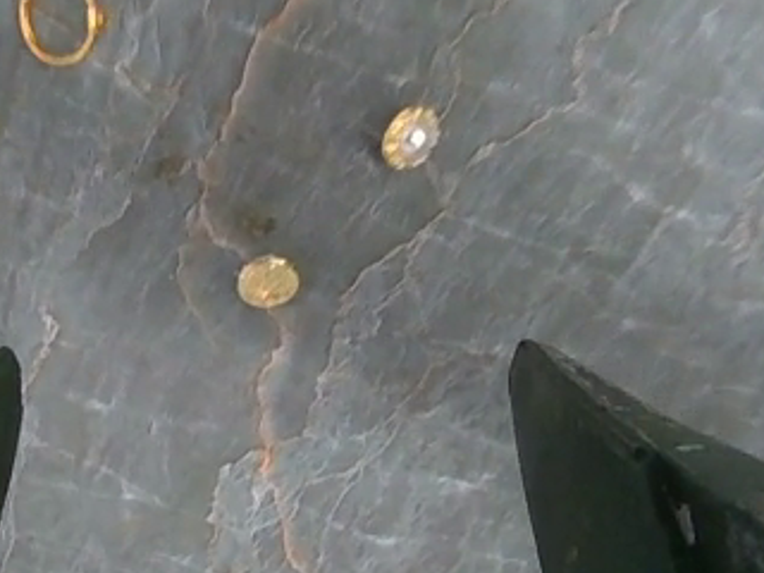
Measure the sideways offset of the tiny gold stud earring seen at x=411, y=137 from the jaws.
3.3 centimeters right
How far ahead of the fingertips is the tiny gold stud earring seen at x=411, y=137, measured along the gripper's pointing direction?
~7.3 centimeters
